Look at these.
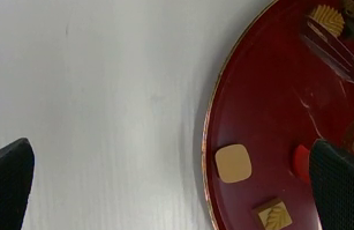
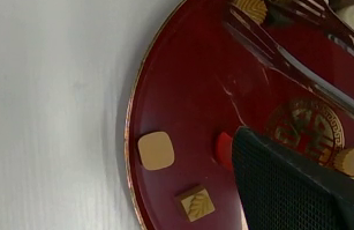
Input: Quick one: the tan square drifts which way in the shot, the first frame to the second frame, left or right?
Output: left
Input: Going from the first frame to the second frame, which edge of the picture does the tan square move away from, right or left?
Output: right
